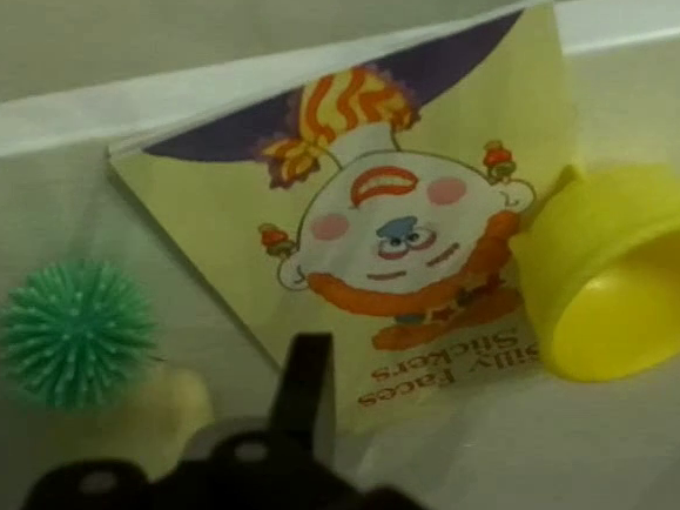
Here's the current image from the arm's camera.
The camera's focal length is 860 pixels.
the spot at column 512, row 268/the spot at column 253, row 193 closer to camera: The spot at column 253, row 193
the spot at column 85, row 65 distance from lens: 52 centimetres
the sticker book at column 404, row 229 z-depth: 23 centimetres
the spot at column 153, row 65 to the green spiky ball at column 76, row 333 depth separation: 31 centimetres
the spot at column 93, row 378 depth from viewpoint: 21 centimetres
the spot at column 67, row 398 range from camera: 21 centimetres
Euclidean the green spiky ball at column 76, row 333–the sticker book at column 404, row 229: 8 centimetres
